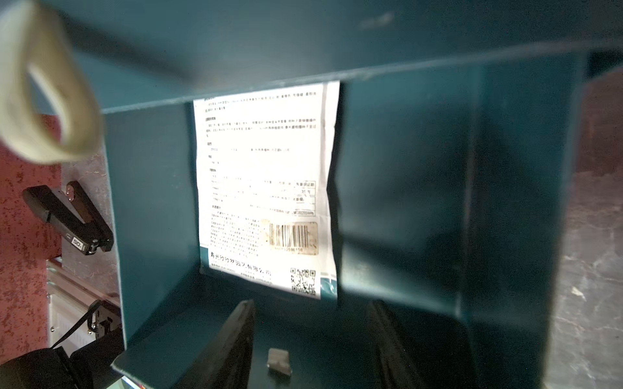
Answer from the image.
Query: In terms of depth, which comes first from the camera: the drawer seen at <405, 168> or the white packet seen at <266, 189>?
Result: The drawer
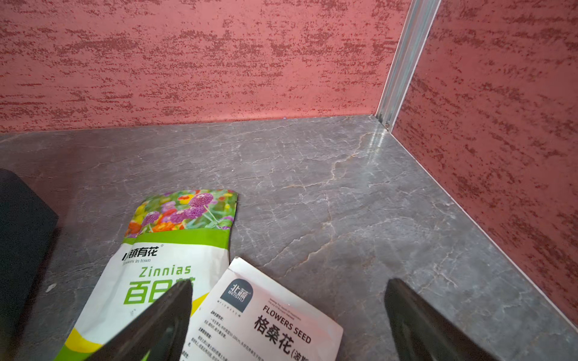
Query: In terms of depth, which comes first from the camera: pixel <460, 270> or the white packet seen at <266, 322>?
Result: The white packet seen at <266, 322>
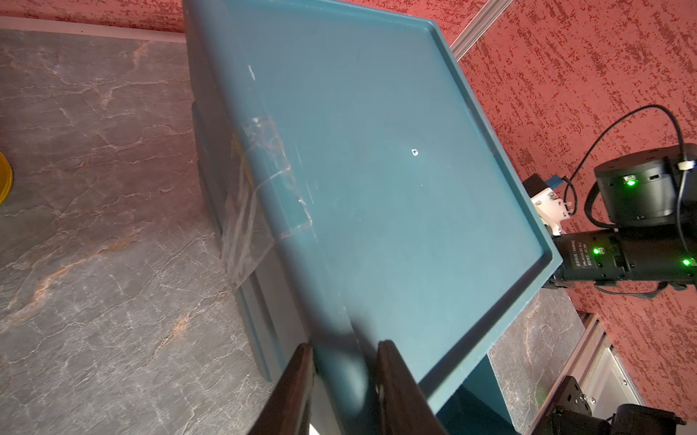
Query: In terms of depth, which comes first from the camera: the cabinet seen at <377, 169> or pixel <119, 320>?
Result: The cabinet seen at <377, 169>
